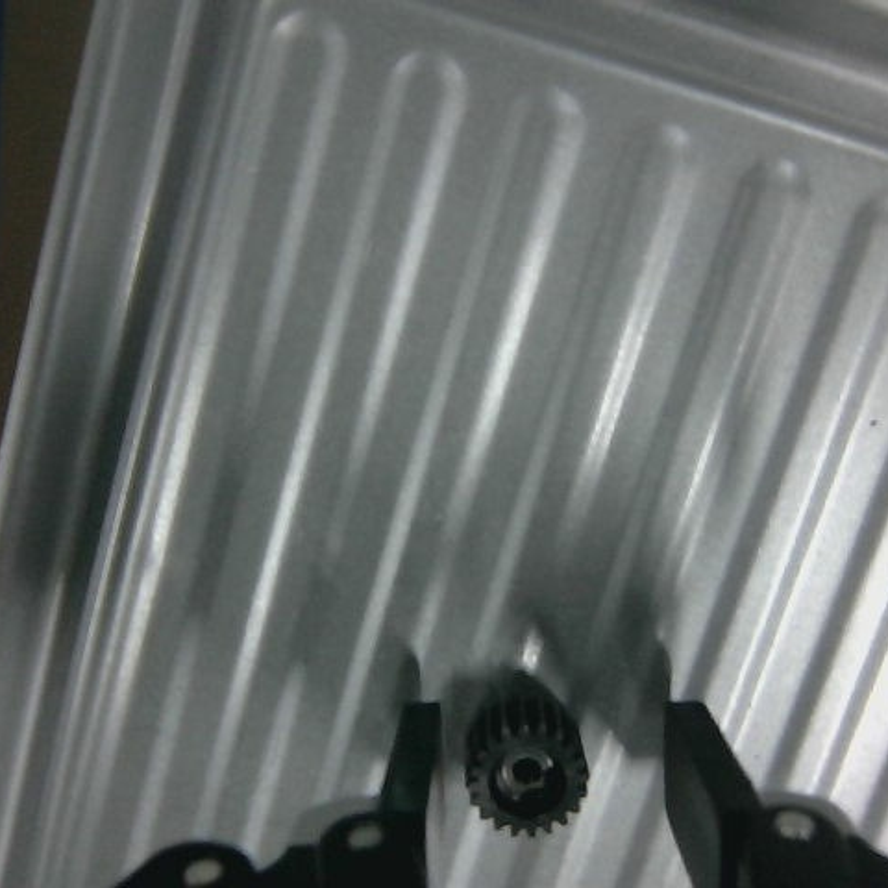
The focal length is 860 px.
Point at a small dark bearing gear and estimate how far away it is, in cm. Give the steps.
Location: (524, 757)
Opposite edges: (527, 674), (527, 831)
Size in pixels = 831 - 674 = 157 px
True size ≈ 2.6 cm
Distance = focal length * true size / size in pixels = 860 * 2.6 / 157 = 14.2 cm
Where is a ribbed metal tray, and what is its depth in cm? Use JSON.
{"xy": [622, 343], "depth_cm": 14.8}
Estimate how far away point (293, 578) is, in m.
0.154
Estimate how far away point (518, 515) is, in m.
0.153
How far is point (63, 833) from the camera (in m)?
0.162
